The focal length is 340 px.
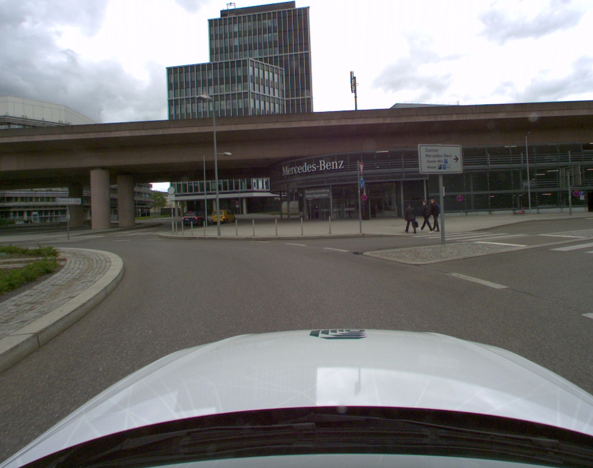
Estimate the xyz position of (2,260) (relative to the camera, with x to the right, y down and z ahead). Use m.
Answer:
(-8.97, 0.74, 11.65)

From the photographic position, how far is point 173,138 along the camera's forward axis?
4005 cm

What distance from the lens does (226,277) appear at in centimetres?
793

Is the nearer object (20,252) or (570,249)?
(570,249)

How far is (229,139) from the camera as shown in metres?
40.5

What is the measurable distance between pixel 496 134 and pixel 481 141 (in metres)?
2.00

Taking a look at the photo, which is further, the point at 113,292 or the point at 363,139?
the point at 363,139

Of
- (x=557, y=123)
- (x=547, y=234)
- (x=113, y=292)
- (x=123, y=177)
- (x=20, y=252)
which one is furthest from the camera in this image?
(x=123, y=177)

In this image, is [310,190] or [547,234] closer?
[547,234]

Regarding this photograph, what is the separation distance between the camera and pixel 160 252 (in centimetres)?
1395

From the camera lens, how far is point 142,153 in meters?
43.0

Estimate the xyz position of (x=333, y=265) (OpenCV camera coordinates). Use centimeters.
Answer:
(101, 80, 898)

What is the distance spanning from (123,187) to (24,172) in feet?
38.0

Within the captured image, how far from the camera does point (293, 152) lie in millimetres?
40067

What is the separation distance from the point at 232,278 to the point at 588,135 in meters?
47.0

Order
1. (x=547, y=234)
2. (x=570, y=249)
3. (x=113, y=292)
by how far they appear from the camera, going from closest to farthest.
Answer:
(x=113, y=292), (x=570, y=249), (x=547, y=234)

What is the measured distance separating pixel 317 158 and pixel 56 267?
35.1 m

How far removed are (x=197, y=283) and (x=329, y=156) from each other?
35.4 meters

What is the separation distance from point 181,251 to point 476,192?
97.9ft

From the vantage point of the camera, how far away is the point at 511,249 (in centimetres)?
980

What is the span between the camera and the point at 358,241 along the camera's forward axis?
14715 mm

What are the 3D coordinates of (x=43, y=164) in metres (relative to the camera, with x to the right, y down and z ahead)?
(-31.12, -8.78, 45.08)

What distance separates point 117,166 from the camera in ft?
147
